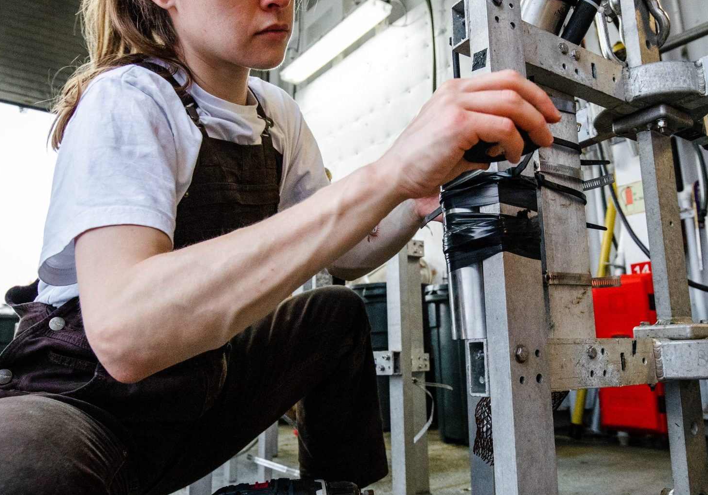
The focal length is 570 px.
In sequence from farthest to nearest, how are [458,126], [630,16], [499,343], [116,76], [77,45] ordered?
[77,45] → [630,16] → [116,76] → [499,343] → [458,126]

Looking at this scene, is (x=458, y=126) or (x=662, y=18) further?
(x=662, y=18)

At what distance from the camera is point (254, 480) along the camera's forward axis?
205cm

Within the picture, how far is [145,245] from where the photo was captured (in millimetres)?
556

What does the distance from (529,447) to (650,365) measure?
10.4 inches

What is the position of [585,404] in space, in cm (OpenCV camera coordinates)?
(108, 73, 264)

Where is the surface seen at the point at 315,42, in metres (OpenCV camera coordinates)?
(-0.28, -1.54, 4.21)

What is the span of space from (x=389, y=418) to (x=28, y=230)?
387 cm

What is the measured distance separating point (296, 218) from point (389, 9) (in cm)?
365

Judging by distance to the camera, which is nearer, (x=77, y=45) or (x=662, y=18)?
(x=662, y=18)

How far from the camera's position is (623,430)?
246 centimetres

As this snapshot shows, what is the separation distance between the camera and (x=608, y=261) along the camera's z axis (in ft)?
8.67

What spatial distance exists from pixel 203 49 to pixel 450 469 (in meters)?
1.87

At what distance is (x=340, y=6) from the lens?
473cm

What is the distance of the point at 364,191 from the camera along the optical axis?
1.65ft

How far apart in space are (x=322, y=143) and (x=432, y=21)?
148 centimetres

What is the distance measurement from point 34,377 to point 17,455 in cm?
18

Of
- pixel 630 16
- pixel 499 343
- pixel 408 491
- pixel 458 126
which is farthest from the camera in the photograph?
pixel 408 491

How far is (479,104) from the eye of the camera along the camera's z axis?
48 centimetres

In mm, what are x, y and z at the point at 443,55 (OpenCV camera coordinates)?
(570, -1224, 3541)

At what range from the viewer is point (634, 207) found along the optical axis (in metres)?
2.66

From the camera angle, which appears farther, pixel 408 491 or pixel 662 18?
pixel 408 491

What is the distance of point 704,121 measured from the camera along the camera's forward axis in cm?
85
